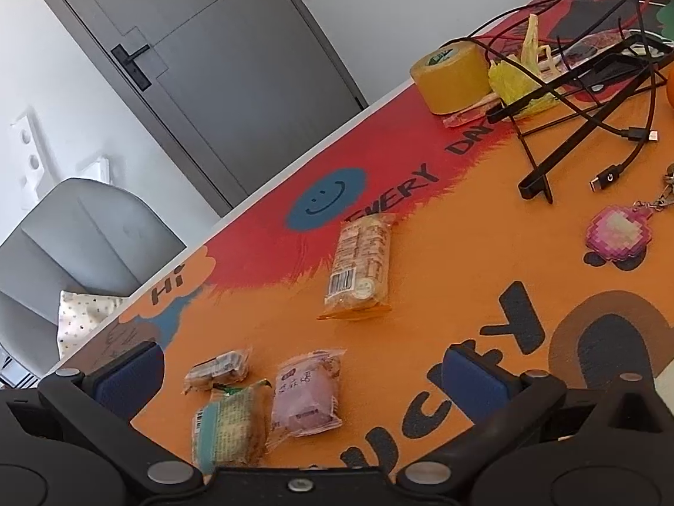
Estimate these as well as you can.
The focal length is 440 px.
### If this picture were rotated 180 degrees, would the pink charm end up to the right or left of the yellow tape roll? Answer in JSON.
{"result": "left"}

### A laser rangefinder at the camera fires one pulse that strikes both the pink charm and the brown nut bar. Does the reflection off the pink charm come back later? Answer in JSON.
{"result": "no"}

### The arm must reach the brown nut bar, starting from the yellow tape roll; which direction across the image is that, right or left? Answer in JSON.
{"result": "left"}

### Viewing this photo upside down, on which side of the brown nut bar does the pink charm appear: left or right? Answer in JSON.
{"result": "left"}

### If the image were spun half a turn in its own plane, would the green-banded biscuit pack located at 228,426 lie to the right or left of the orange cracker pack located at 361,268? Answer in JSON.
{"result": "right"}

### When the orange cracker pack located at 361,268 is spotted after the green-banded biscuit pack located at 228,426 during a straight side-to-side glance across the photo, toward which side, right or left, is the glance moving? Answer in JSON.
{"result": "right"}

